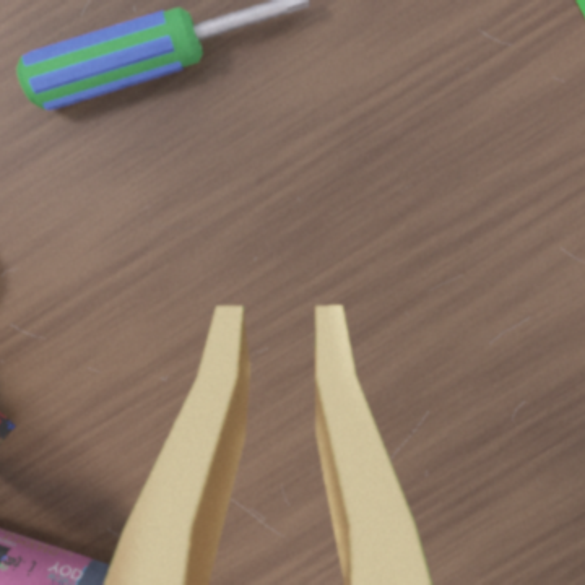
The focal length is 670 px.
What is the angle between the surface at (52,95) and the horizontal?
53 degrees
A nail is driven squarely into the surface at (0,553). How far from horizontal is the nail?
15 degrees
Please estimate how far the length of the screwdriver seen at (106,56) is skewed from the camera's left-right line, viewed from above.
17 degrees
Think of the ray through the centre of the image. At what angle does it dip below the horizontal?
84 degrees
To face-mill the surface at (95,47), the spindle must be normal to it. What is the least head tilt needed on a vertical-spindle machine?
7 degrees
